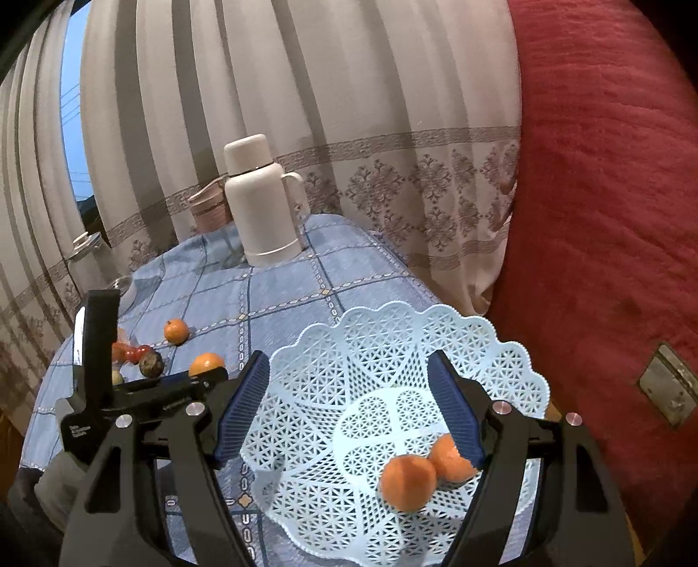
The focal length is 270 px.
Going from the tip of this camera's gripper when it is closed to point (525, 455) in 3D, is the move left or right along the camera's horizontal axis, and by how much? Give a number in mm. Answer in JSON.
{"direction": "right", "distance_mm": 48}

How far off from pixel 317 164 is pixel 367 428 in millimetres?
671

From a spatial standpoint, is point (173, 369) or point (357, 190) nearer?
point (173, 369)

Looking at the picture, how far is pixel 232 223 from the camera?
497mm

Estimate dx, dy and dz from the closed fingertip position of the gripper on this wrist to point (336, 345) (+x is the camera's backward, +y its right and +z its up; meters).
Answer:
(-0.115, -0.010, -0.019)

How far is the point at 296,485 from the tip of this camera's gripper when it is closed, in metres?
0.109

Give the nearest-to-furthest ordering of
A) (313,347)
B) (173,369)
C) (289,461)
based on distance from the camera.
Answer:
(289,461)
(313,347)
(173,369)

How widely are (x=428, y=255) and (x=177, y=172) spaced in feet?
2.587

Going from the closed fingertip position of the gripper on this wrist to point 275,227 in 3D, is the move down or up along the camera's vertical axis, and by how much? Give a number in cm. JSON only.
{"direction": "up", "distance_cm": 14.6}

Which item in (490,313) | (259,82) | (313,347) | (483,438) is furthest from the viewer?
(490,313)

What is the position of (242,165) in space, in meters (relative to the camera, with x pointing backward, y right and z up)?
(-0.419, -0.183, 0.215)

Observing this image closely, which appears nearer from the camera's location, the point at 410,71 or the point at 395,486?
the point at 395,486

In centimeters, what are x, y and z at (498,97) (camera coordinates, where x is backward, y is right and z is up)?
(-65.1, 53.9, 66.4)

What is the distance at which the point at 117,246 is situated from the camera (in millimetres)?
540

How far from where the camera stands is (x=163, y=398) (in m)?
0.142

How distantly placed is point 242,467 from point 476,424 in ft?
0.677

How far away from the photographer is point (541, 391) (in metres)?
0.139

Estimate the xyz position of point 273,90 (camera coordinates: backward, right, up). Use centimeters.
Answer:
(-52.3, -18.1, 49.1)

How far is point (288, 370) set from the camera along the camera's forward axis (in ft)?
0.712

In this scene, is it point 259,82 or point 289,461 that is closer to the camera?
point 289,461

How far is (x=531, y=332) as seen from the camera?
0.860 metres

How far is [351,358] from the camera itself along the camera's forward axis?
9.65 inches

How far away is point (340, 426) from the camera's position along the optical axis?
0.207 m

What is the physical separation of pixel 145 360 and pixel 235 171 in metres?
0.350

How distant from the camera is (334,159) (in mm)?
659

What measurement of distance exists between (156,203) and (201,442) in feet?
2.529

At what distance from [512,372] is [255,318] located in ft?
1.055
